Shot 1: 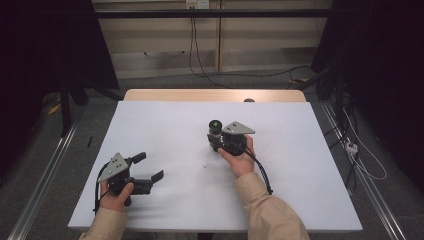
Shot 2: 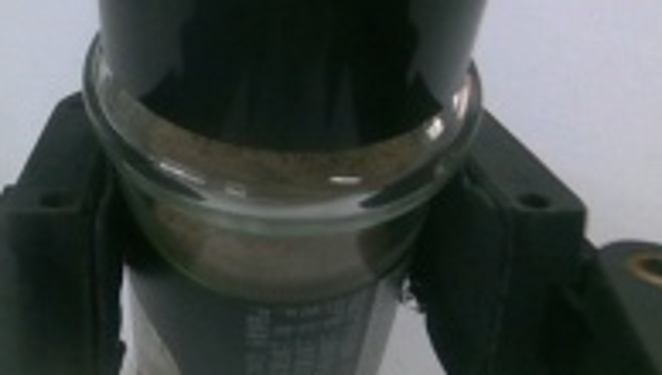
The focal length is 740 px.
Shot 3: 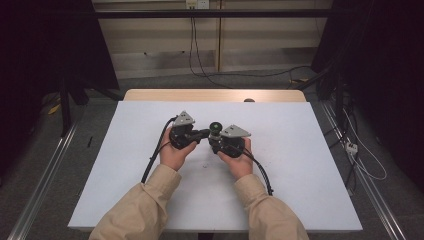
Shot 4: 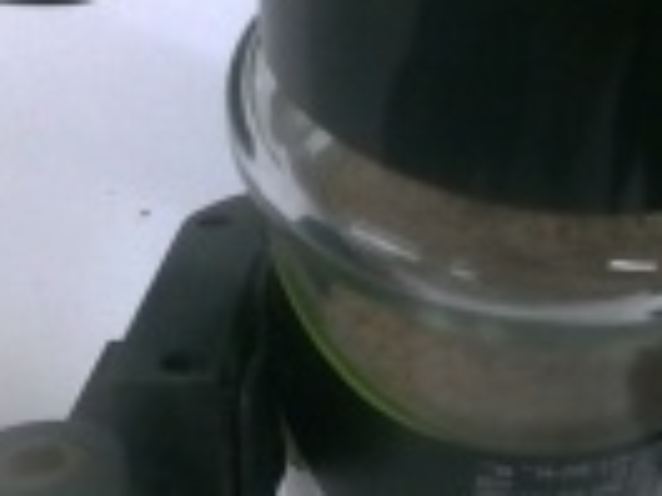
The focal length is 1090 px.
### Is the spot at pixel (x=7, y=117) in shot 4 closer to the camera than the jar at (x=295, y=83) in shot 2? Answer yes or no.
No

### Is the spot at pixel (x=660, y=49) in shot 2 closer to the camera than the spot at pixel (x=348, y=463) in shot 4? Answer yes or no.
No

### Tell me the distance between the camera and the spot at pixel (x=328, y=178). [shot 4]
About 5.7 cm

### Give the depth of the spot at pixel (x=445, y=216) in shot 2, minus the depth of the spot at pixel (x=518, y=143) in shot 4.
3.6 cm

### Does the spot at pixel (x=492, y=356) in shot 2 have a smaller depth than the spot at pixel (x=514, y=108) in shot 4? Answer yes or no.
No

